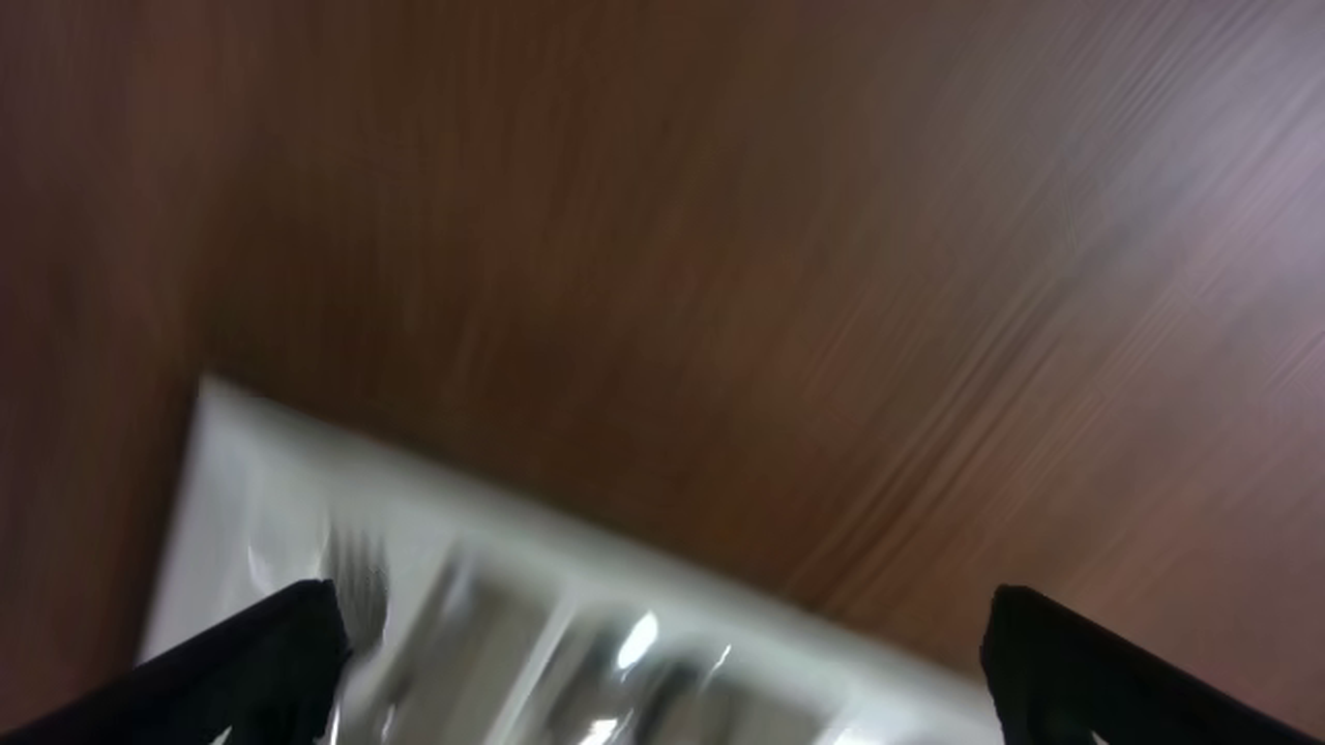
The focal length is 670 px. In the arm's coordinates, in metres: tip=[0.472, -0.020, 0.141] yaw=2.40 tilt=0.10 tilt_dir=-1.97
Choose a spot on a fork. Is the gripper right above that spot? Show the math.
Fork: at (357, 557)
Where the gripper would land: (673, 331)
Offset right in the image ≈ -0.127 m
Offset up in the image ≈ -0.096 m
Image right, in the arm's axes = (cos(yaw), sin(yaw)) = (cos(2.40), sin(2.40)) = (-0.737, 0.675)
Image up, in the arm's axes = (-sin(yaw), cos(yaw)) = (-0.675, -0.737)
Move = offset right · image right + offset up · image up = -0.127 · (-0.737, 0.675) + (-0.096) · (-0.675, -0.737) = (0.158, -0.015) m
New position = tip + move = (0.472, -0.020) + (0.158, -0.015) = (0.630, -0.035) m
Distance to move = √(0.158² + (-0.015)²) = 0.159 m
Lined up (within 0.02 m)? 0.159 ≥ 0.02, so no
